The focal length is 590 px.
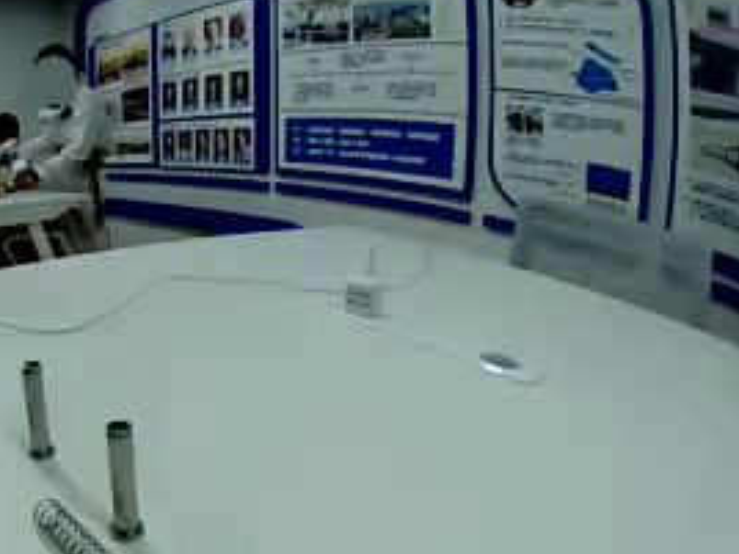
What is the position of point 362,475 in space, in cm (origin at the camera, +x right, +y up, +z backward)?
(-0.1, -11.1, -31.6)

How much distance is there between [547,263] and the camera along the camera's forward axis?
112.9 centimetres

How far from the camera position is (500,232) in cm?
238.8

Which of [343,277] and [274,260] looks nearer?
[343,277]

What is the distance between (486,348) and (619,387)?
0.143 metres

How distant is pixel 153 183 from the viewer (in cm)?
389.1

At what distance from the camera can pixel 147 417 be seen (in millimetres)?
348

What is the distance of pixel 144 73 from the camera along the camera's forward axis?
3754 millimetres

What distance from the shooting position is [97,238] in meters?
2.667

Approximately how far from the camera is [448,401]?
0.439 metres

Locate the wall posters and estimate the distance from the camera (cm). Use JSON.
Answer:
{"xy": [420, 48], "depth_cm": 244.2}

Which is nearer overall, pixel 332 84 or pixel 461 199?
pixel 461 199

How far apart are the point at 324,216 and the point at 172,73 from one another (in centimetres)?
157.8

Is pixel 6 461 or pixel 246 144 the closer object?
pixel 6 461

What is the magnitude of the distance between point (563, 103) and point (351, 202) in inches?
46.27

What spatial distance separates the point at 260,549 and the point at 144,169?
410.7 centimetres

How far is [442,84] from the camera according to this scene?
241.2cm

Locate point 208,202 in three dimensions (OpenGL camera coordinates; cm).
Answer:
(-97.6, 48.2, -352.8)
